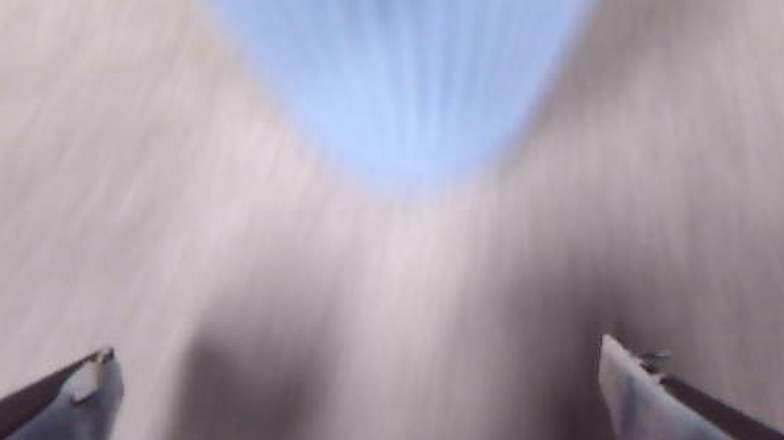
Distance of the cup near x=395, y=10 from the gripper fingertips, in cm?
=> 7.1
